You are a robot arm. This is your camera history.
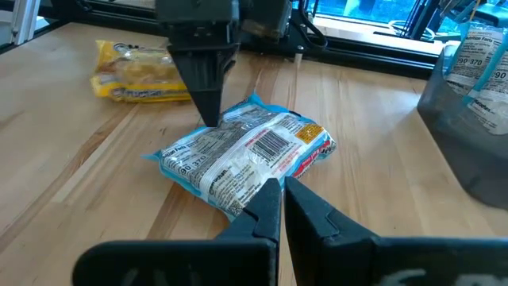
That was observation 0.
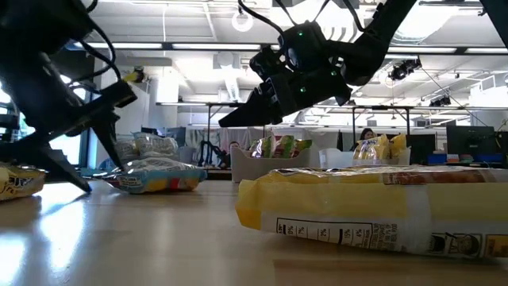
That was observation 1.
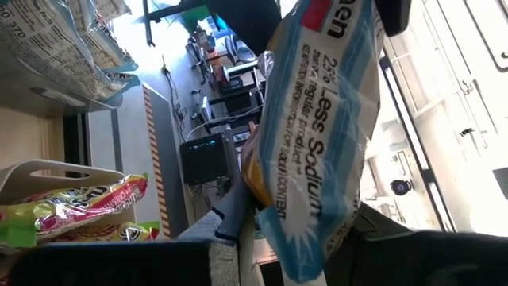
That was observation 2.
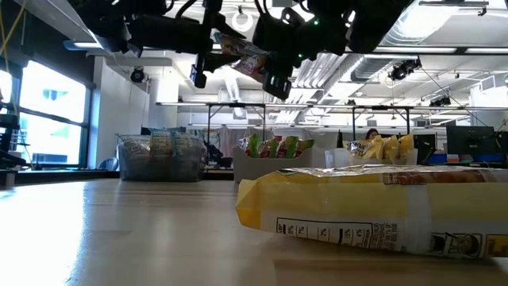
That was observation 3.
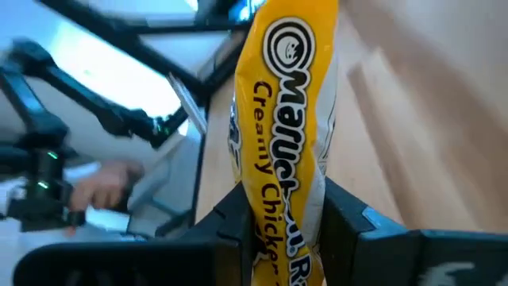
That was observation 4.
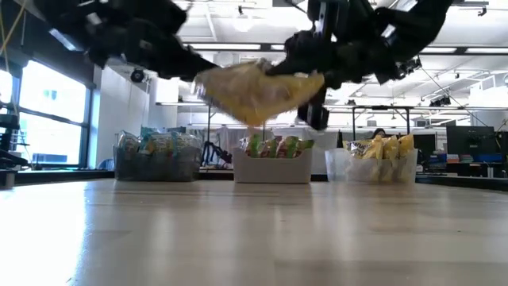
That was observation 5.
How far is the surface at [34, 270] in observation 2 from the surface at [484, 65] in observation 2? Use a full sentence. The surface at [34, 270] in observation 2 and the surface at [484, 65] in observation 2 are 344.5 cm apart.
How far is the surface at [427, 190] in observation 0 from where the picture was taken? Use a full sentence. Looking through the camera, the surface at [427, 190] in observation 0 is about 25.3 cm away.
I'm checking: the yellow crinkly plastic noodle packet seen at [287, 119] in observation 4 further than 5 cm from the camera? Yes.
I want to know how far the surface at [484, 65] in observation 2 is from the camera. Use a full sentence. Along the camera's viewing axis, the surface at [484, 65] in observation 2 is 251.9 cm out.
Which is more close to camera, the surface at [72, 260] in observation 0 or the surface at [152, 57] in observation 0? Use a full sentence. In the comparison between the surface at [72, 260] in observation 0 and the surface at [152, 57] in observation 0, the closer to the camera is the surface at [72, 260] in observation 0.
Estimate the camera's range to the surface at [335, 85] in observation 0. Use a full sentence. Judging by eye, the surface at [335, 85] in observation 0 is 38.6 cm from the camera.
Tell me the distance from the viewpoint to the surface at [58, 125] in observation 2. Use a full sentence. From the lens, the surface at [58, 125] in observation 2 is about 32.2 cm away.
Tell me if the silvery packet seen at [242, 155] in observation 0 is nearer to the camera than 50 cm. Yes.
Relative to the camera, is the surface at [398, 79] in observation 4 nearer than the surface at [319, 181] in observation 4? No.
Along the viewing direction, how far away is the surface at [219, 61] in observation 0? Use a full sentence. The distance from the camera to the surface at [219, 61] in observation 0 is 22.0 cm.
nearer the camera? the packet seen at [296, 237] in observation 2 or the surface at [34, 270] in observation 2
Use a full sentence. Out of the packet seen at [296, 237] in observation 2 and the surface at [34, 270] in observation 2, closest to the camera is the surface at [34, 270] in observation 2.
